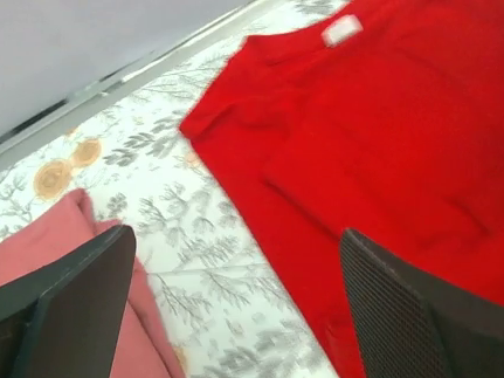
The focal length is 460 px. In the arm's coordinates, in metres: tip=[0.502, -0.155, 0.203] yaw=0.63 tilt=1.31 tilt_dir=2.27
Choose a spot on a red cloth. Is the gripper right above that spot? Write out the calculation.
Red cloth: pixel (448, 133)
Spot straight below the gripper: (307, 313)
Gap right in the picture ≈ 0.106 m
Gap up in the picture ≈ 0.115 m
Picture right, in the arm's axes = (cos(yaw), sin(yaw)) = (cos(0.63), sin(0.63)) = (0.808, 0.589)
Picture up, in the arm's axes = (-sin(yaw), cos(yaw)) = (-0.589, 0.808)
Move = gap right * picture right + gap up * picture up = 0.106 * (0.808, 0.589) + 0.115 * (-0.589, 0.808) = (0.018, 0.155) m
Goal = tip + move = (0.502, -0.155) + (0.018, 0.155) = (0.520, 0.000) m
Distance to move = sqrt(0.018^2 + 0.155^2) = 0.156 m
Lined up (within 0.02 m)? 0.156 >= 0.02, so no
